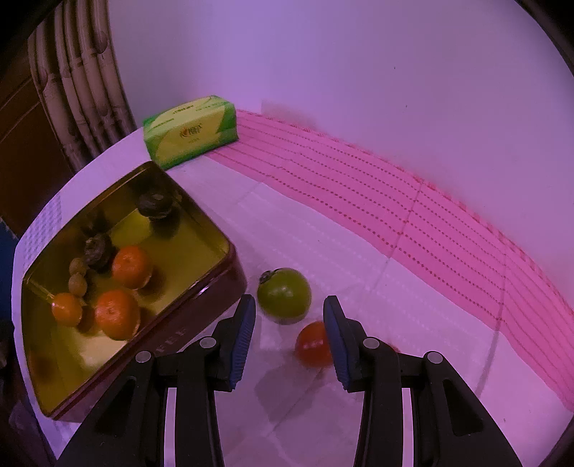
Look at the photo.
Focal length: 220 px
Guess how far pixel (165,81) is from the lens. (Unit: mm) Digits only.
447
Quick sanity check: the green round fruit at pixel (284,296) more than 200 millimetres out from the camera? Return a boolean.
false
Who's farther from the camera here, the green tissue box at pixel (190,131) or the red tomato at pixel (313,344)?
green tissue box
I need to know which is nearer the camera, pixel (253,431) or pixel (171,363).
pixel (171,363)
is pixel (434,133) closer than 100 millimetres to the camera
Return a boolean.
false
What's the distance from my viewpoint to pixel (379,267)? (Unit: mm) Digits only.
176
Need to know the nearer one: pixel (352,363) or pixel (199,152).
pixel (352,363)
